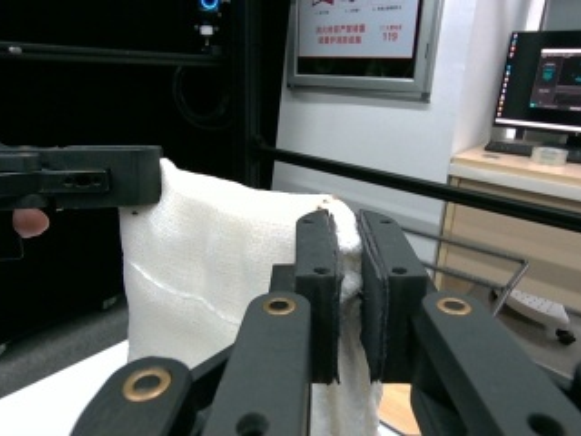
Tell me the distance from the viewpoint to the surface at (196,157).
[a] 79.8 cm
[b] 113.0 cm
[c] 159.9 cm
[c]
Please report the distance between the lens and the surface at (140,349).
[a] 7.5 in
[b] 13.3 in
[a]
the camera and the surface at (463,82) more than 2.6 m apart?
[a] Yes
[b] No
[b]
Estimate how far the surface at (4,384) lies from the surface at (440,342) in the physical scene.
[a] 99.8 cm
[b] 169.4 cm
[b]
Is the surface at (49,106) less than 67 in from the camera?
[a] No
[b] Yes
[b]
